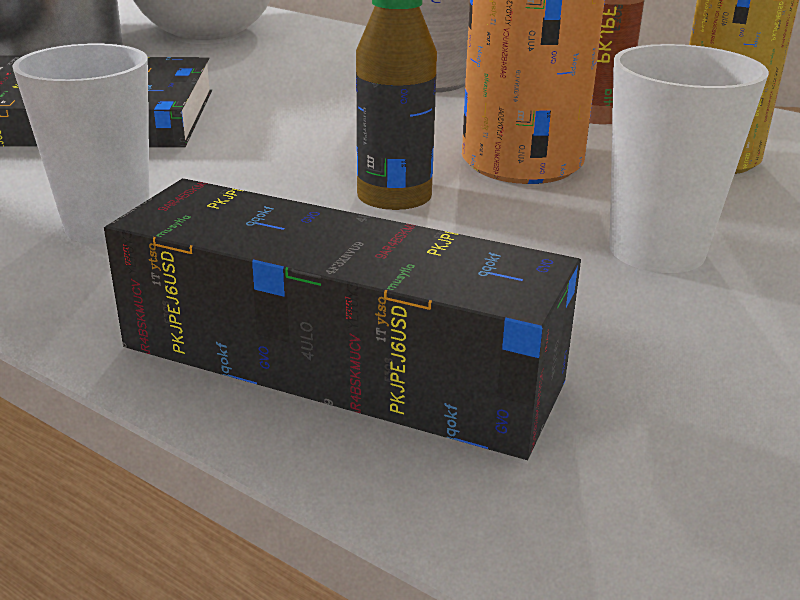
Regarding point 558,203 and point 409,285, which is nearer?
point 409,285

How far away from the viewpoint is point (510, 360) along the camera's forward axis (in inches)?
14.21

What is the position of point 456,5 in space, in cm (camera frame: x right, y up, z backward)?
(4.6, 23.9, -75.2)

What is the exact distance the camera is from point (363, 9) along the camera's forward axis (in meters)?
3.28

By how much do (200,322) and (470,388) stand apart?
0.13m

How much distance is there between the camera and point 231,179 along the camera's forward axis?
625 mm

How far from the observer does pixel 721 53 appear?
1.682 ft

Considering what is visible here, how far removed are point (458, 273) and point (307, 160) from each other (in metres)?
0.30

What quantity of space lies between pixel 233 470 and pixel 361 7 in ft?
10.20

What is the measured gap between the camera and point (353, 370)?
0.40 metres

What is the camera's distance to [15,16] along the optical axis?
30.48 inches

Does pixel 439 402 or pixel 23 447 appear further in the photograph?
pixel 23 447

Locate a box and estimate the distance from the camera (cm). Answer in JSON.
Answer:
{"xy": [349, 310], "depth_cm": 38.1}

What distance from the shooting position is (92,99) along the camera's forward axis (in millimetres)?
490

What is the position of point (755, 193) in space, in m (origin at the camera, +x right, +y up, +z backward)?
(0.237, 0.071, -0.619)

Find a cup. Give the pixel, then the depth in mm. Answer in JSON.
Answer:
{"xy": [89, 130], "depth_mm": 499}

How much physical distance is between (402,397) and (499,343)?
55 mm

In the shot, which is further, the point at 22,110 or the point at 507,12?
the point at 22,110

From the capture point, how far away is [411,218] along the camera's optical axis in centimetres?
57.8
